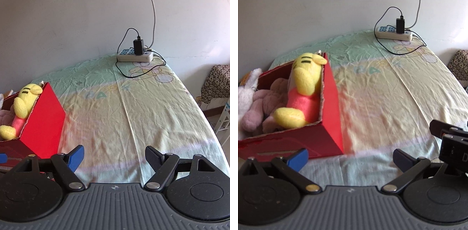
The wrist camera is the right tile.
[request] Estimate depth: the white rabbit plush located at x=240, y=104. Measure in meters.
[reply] 0.186
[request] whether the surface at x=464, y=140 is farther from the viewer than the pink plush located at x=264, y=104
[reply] No
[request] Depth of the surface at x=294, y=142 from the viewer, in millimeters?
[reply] 191
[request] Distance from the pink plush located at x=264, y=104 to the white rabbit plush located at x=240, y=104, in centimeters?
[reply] 5.7
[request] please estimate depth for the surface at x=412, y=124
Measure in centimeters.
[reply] 27.7
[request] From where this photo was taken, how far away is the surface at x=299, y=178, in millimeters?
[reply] 64
